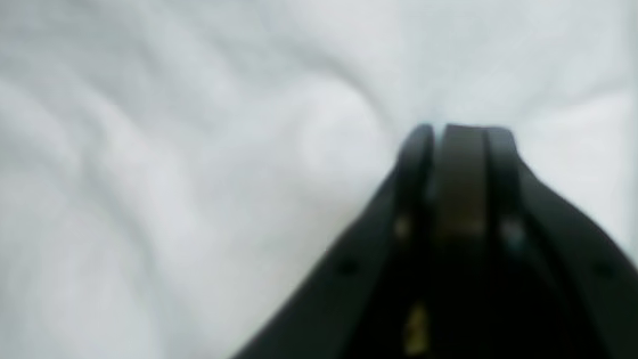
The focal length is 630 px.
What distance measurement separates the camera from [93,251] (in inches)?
6.36

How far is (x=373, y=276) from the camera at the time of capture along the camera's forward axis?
0.270 ft

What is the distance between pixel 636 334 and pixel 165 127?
117 mm

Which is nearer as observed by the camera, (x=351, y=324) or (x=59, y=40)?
(x=351, y=324)

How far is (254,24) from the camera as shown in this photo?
0.14 meters

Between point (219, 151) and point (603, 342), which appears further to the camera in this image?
point (219, 151)

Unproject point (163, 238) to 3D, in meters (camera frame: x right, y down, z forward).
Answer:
(-0.034, 0.014, 0.154)

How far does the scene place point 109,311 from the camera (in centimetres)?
15.9

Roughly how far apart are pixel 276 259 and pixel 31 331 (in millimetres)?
62

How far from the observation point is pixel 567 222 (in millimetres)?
87

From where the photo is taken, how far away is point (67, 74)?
163mm

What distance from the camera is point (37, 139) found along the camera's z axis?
0.547 feet

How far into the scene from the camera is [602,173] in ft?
0.41

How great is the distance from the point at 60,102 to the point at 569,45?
4.58 inches

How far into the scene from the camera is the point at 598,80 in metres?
0.12

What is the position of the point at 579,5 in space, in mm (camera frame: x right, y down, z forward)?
(54, -37, 125)

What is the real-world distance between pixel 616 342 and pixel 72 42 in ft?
0.46

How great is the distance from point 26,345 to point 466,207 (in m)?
0.12

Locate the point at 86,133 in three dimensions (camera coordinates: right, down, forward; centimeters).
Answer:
(-5.1, -1.0, 16.2)

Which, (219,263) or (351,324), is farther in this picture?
(219,263)

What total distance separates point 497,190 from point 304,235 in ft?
0.19
